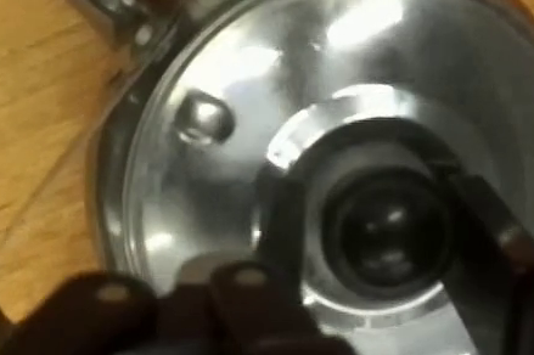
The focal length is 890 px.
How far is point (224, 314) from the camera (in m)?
0.12
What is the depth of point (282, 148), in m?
0.17
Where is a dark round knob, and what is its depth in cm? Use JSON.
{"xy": [384, 210], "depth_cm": 16.0}
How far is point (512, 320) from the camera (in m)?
0.15
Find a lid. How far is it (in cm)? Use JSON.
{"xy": [363, 62], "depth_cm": 17.1}
